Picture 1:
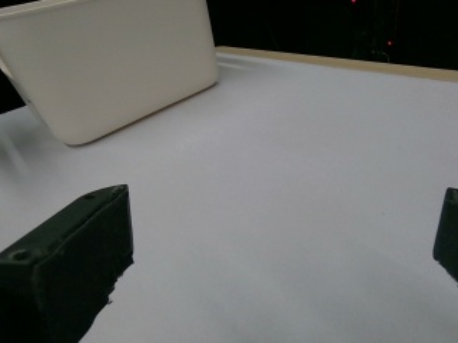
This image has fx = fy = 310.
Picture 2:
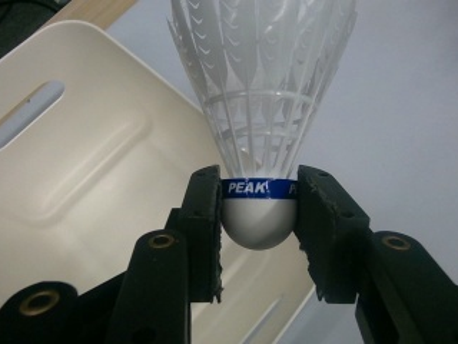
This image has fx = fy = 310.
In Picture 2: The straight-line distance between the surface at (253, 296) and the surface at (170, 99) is 207 millimeters.
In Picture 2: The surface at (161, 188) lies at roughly 339 millimeters from the camera.
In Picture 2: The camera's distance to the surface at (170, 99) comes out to 231 millimeters.
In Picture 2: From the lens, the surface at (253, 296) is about 311 millimeters away.
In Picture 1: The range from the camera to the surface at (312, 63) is 485 millimeters.
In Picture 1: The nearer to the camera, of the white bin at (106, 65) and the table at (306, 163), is the table.
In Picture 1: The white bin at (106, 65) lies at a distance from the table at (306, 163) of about 255 millimeters.
